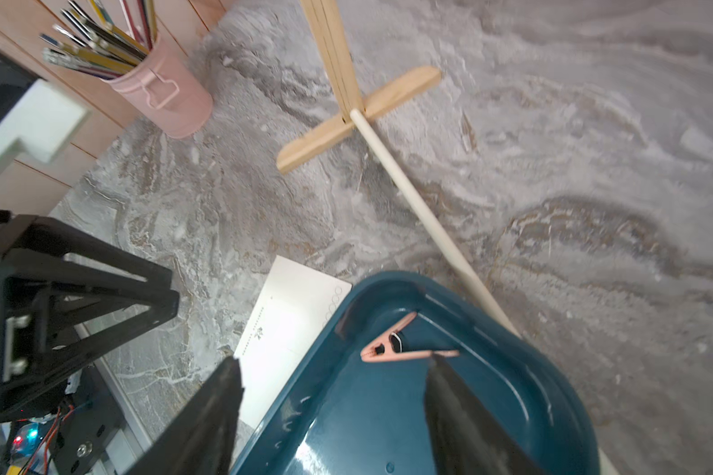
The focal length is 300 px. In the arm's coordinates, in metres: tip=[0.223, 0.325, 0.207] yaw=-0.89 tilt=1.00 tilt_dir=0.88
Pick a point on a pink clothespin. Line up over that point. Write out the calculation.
Pink clothespin: at (384, 350)
Going straight down, the gripper lands at: (403, 377)
Gap right in the picture ~ -0.014 m
Gap up in the picture ~ 0.019 m
Picture right, in the arm's axes = (cos(yaw), sin(yaw)) = (cos(-0.89), sin(-0.89)) = (0.629, -0.777)
Picture up, in the arm's axes = (-sin(yaw), cos(yaw)) = (0.777, 0.629)
Move = gap right * picture right + gap up * picture up = -0.014 * (0.629, -0.777) + 0.019 * (0.777, 0.629) = (0.006, 0.023) m
New position = tip + move = (0.223, 0.325) + (0.006, 0.023) = (0.229, 0.348) m
Length of the move = sqrt(0.006**2 + 0.023**2) = 0.024 m
Already lined up (within 0.02 m)? 0.024 >= 0.02, so no
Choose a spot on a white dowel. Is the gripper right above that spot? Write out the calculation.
White dowel: at (435, 228)
Going straight down, the gripper lands at: (403, 377)
Gap right in the picture ~ 0.042 m
Gap up in the picture ~ 0.113 m
Picture right, in the arm's axes = (cos(yaw), sin(yaw)) = (cos(-0.89), sin(-0.89)) = (0.629, -0.777)
Picture up, in the arm's axes = (-sin(yaw), cos(yaw)) = (0.777, 0.629)
Move = gap right * picture right + gap up * picture up = 0.042 * (0.629, -0.777) + 0.113 * (0.777, 0.629) = (0.114, 0.038) m
New position = tip + move = (0.223, 0.325) + (0.114, 0.038) = (0.337, 0.363) m
Length of the move = sqrt(0.114**2 + 0.038**2) = 0.120 m
Lined up (within 0.02 m)? 0.120 >= 0.02, so no
